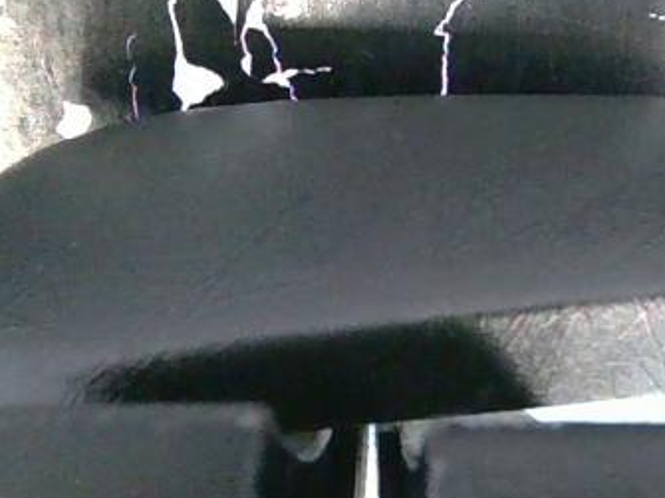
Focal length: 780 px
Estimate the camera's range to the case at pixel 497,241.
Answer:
In camera coordinates, the case at pixel 497,241 has a depth of 7.1 cm.
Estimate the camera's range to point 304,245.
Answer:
In camera coordinates, point 304,245 has a depth of 6.9 cm.
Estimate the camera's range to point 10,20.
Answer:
In camera coordinates, point 10,20 has a depth of 12.2 cm.
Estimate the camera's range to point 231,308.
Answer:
In camera coordinates, point 231,308 has a depth of 6.4 cm.
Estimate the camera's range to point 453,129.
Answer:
In camera coordinates, point 453,129 has a depth of 9.0 cm.
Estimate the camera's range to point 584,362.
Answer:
In camera coordinates, point 584,362 has a depth of 7.1 cm.
